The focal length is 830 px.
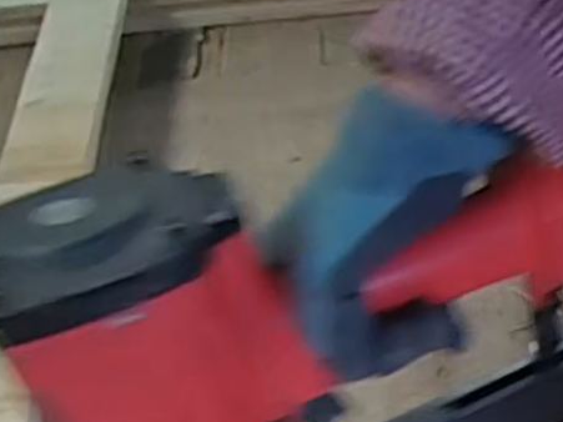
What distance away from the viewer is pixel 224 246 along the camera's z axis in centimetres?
29.5

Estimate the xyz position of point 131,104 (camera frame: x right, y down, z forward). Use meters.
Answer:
(-0.143, -0.103, 0.868)

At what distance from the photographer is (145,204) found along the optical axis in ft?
0.97

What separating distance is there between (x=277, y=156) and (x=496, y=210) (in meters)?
0.44

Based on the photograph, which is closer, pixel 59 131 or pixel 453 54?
pixel 453 54

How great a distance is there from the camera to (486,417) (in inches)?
16.30

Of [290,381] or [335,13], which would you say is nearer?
[290,381]

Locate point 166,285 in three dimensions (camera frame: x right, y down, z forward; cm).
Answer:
(-3.6, 2.4, 27.6)

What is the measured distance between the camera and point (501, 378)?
418mm

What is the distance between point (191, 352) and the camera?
0.30 meters

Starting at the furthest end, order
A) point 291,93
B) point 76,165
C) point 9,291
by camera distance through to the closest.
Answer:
point 291,93 > point 76,165 > point 9,291

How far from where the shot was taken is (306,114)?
32.92 inches

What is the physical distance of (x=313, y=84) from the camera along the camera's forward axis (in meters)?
0.86

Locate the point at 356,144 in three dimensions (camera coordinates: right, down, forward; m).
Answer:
(0.029, -0.025, 0.320)

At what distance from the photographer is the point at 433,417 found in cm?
40.6

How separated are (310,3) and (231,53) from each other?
0.10 m

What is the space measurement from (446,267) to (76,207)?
0.15 meters

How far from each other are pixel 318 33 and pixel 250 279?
24.39 inches

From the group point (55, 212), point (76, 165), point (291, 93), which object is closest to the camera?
point (55, 212)

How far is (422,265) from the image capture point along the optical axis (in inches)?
13.50

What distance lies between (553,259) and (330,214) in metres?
0.11

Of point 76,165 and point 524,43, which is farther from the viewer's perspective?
point 76,165

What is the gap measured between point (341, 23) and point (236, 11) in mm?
110
